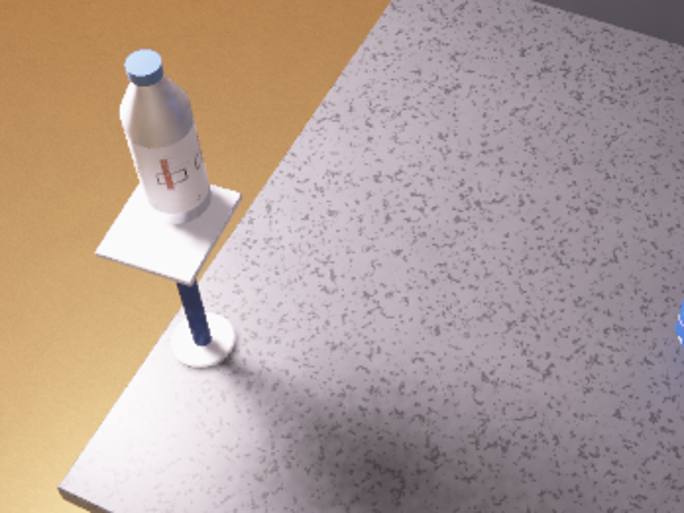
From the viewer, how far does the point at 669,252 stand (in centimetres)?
137.1

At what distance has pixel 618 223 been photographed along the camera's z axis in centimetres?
139.9

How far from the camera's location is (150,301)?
2.249 metres

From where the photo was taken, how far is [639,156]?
57.30 inches

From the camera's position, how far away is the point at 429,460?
1237mm

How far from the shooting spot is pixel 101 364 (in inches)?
85.65

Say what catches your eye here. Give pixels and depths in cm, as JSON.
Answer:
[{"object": "bottle", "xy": [164, 142], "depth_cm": 107.4}]

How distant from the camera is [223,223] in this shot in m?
1.162

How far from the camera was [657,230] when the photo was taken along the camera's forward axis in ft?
4.559
